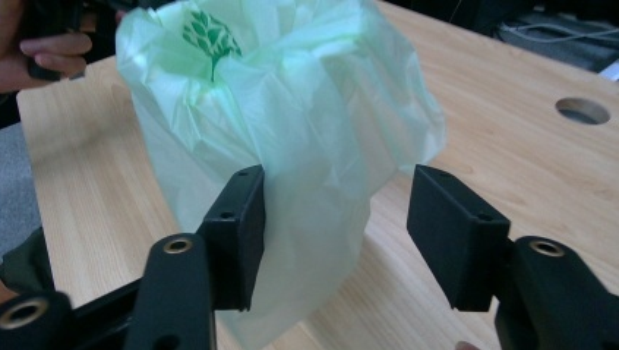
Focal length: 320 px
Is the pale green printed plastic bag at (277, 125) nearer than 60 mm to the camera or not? nope
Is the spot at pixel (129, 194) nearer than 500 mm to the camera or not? yep
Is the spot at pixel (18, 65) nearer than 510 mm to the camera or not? yep
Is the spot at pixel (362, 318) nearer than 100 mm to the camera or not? nope
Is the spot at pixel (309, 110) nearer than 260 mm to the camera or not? yep
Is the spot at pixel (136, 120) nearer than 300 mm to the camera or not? nope
